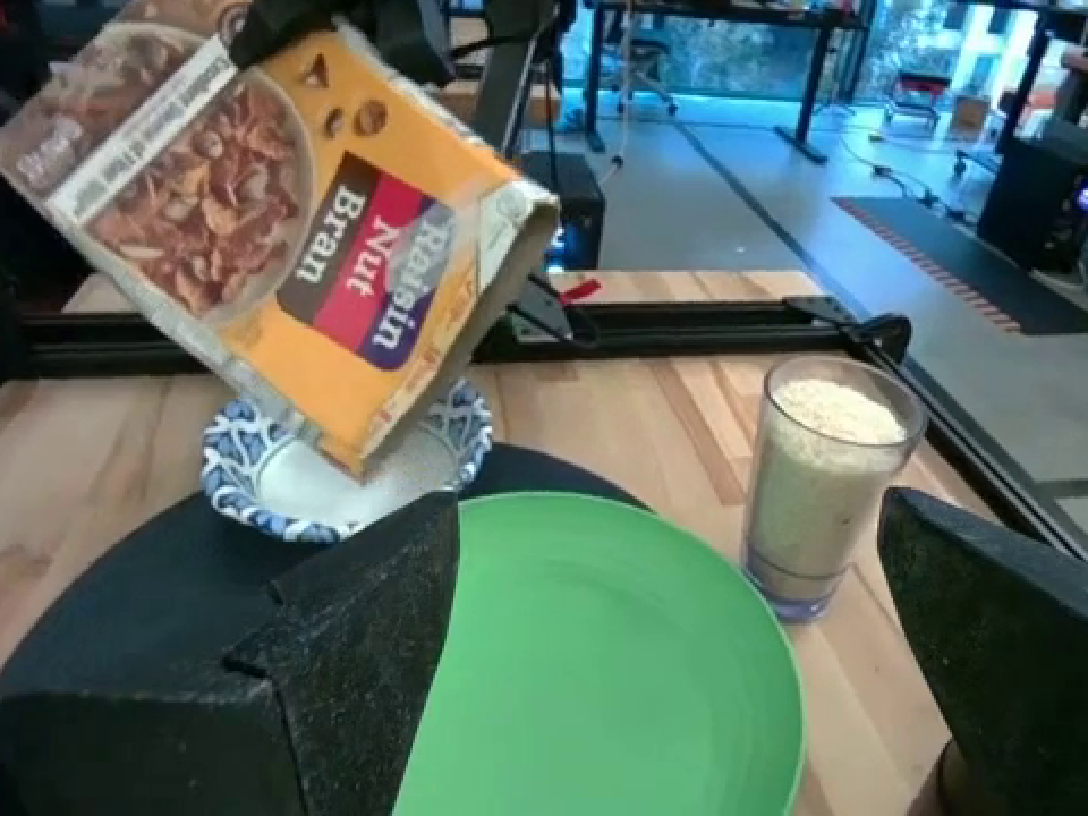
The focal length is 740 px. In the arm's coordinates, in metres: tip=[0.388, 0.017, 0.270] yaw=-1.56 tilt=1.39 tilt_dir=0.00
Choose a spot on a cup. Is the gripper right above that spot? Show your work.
Cup: pixel (839, 418)
Going straight down, the gripper lands: below the picture
Error right in the picture ≈ 0.110 m
Error up in the picture ≈ 0.243 m
Picture right, in the arm's axes = (cos(yaw), sin(yaw)) = (cos(-1.56), sin(-1.56)) = (0.011, -1.000)
Picture up, in the arm's axes = (-sin(yaw), cos(yaw)) = (1.000, 0.011)
Move = error right · picture right + error up · picture up = 0.110 · (0.011, -1.000) + 0.243 · (1.000, 0.011) = (0.244, -0.107) m
New position = tip + move = (0.388, 0.017) + (0.244, -0.107) = (0.632, -0.090) m
Length of the move = √(0.244² + (-0.107)²) = 0.266 m
Lined up (within 0.02 m)? 0.266 ≥ 0.02, so no
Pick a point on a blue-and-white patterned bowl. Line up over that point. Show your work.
Blue-and-white patterned bowl: pixel (275, 486)
Going straight down, the gripper lands: below the picture
Error right in the picture ≈ -0.223 m
Error up in the picture ≈ 0.299 m
Picture right, in the arm's axes = (cos(yaw), sin(yaw)) = (cos(-1.56), sin(-1.56)) = (0.011, -1.000)
Picture up, in the arm's axes = (-sin(yaw), cos(yaw)) = (1.000, 0.011)
Move = error right · picture right + error up · picture up = -0.223 · (0.011, -1.000) + 0.299 · (1.000, 0.011) = (0.297, 0.226) m
New position = tip + move = (0.388, 0.017) + (0.297, 0.226) = (0.685, 0.243) m
Length of the move = √(0.297² + 0.226²) = 0.373 m
Lined up to begin with (within 0.02 m)? 0.373 ≥ 0.02, so no
